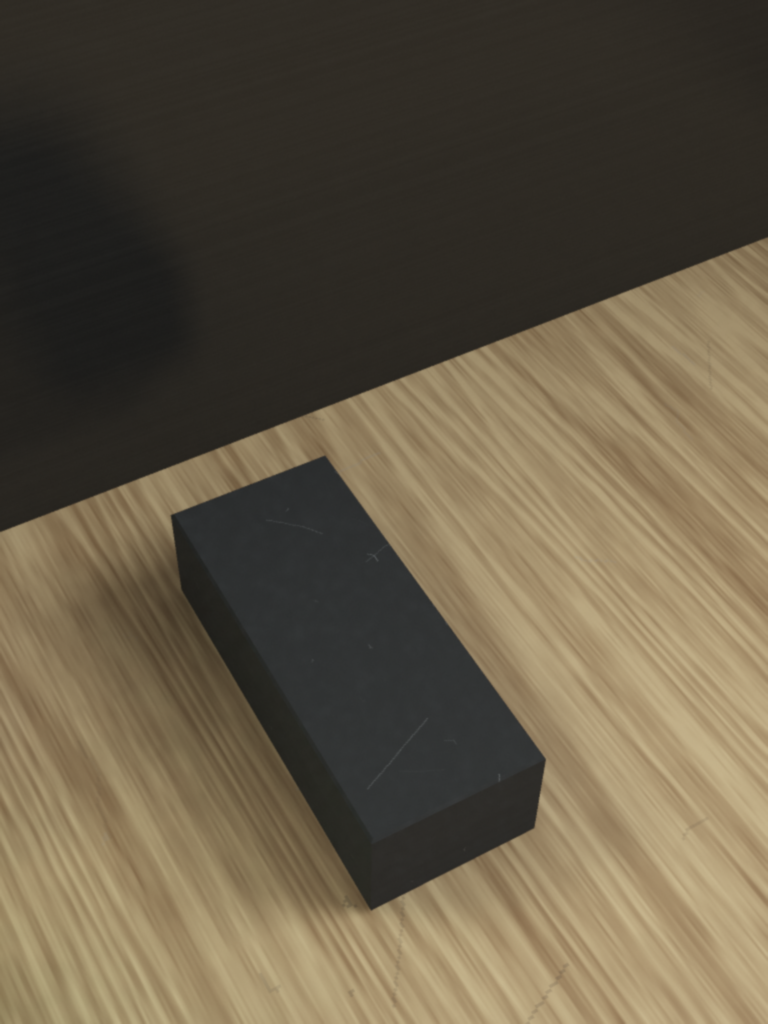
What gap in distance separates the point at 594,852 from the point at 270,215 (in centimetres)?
15.8

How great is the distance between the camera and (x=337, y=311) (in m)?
0.372

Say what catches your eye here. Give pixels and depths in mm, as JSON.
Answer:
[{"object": "block", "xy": [357, 680], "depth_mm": 302}]

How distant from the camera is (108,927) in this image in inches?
11.64

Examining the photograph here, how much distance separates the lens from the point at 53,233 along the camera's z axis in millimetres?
313

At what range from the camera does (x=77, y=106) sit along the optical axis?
0.296 m

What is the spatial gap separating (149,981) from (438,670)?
0.083 m

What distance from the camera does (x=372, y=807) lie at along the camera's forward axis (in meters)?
0.283

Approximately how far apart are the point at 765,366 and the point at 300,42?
0.165 metres

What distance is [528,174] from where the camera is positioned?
0.374 meters

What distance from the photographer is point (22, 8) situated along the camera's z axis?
27.6cm

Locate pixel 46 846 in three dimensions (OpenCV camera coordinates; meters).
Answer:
(-0.070, 0.069, 0.308)

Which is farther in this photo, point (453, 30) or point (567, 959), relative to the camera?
point (453, 30)

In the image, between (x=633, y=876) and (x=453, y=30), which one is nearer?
(x=633, y=876)

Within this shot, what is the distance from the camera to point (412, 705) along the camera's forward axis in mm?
298

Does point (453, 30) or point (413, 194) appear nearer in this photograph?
point (453, 30)

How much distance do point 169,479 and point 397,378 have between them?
0.226 feet

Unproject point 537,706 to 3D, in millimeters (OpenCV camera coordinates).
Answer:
(34, 43, 332)
